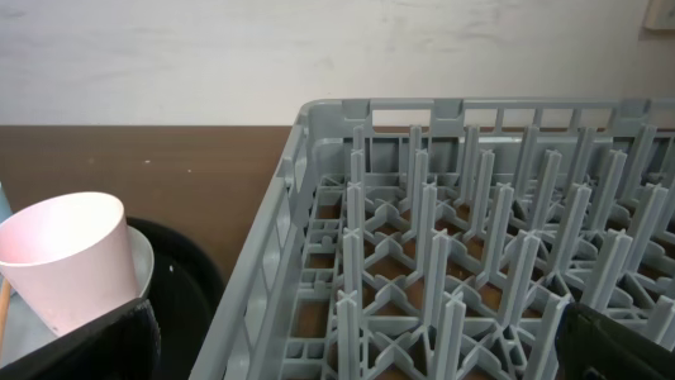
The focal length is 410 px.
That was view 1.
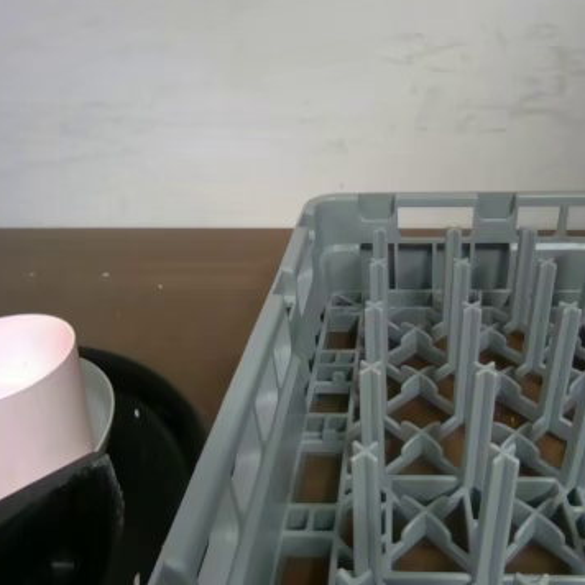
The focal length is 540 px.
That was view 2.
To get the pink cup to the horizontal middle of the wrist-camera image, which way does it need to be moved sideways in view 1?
right
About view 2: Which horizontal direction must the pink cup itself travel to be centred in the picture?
right
